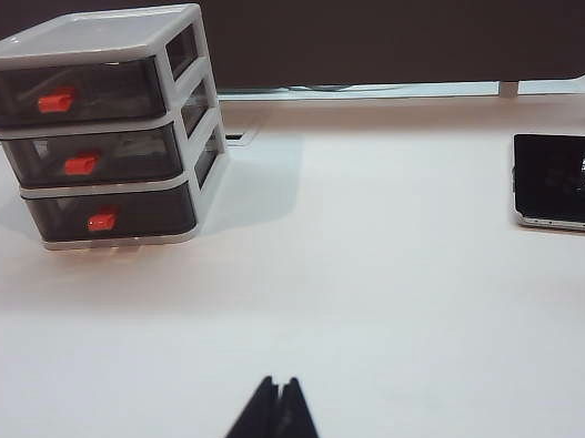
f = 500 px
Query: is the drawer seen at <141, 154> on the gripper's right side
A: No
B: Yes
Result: A
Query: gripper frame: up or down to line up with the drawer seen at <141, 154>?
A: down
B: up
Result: A
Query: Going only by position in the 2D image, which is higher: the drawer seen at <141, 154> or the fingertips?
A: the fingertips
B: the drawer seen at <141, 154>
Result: B
